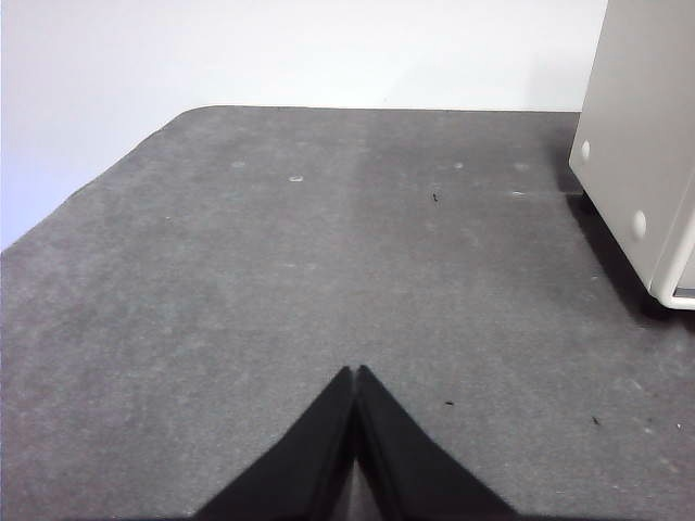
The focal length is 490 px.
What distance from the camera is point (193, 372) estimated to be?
282 mm

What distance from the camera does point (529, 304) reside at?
33.2cm

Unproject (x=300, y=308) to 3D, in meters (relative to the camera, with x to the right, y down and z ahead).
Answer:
(-0.037, 0.032, 0.330)

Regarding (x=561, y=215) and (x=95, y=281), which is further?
(x=561, y=215)

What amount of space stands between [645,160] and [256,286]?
26.6 cm

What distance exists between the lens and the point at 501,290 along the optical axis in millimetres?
345

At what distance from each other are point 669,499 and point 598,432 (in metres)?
0.040

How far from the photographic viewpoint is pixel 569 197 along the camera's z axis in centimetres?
46.3

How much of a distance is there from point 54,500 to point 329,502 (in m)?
0.195

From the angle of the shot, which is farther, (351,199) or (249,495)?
(351,199)

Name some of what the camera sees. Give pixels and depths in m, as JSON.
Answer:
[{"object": "table", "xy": [326, 250], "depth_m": 0.390}]

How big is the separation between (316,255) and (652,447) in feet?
0.805

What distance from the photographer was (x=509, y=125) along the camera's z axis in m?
0.637

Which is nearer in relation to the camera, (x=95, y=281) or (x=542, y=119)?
(x=95, y=281)

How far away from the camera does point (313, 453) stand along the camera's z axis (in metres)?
0.082

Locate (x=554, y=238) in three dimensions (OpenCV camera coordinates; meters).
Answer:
(0.162, -0.019, 0.403)

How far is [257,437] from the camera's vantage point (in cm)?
24.6

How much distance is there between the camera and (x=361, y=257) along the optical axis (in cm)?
38.1
